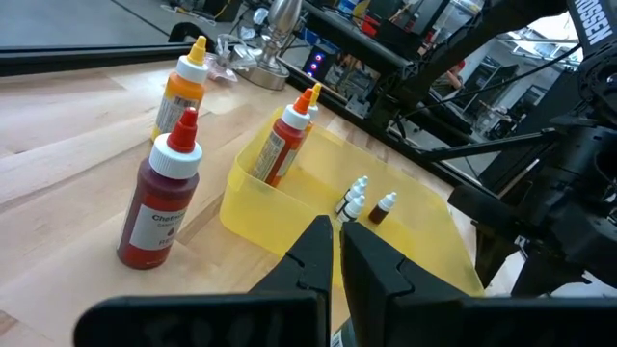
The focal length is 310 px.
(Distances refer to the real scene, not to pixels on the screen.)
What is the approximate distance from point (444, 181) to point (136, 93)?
0.718 m

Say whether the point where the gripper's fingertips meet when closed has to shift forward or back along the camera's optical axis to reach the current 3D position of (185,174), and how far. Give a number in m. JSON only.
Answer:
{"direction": "forward", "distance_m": 0.082}

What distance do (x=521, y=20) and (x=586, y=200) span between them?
13.65 inches

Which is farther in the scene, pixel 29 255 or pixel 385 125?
pixel 385 125

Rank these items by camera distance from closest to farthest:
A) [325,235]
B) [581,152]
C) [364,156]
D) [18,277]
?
[325,235]
[18,277]
[581,152]
[364,156]

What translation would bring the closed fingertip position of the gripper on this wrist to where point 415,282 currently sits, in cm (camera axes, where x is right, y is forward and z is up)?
(1.1, -4.7, -0.2)

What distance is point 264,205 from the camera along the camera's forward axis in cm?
27.4

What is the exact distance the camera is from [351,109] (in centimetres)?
84.2

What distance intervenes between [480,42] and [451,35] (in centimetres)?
6.2

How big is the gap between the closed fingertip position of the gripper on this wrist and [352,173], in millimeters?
339

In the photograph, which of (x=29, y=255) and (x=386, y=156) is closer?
(x=29, y=255)

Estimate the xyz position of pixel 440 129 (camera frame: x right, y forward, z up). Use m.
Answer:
(0.464, 1.119, 0.169)

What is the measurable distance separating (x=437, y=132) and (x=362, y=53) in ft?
1.310

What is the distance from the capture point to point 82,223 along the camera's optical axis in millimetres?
234

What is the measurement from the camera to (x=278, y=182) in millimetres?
382

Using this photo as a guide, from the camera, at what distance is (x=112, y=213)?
0.827 feet

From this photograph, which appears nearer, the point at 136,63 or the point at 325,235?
the point at 325,235

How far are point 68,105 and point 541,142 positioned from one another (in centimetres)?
88.9

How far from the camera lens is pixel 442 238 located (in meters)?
0.371

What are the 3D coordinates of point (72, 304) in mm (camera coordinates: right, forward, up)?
(-147, 191, -79)

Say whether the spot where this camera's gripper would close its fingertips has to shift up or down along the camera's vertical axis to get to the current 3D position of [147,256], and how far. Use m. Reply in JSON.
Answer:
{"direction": "down", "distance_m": 0.038}

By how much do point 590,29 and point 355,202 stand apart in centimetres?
33.4

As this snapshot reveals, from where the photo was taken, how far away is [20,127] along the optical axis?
274 mm

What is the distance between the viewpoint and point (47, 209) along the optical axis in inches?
9.03

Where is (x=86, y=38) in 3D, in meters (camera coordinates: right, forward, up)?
(-1.445, 1.983, 0.891)

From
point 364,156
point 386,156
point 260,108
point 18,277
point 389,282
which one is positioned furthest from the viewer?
point 386,156

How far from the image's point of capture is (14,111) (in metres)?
0.284
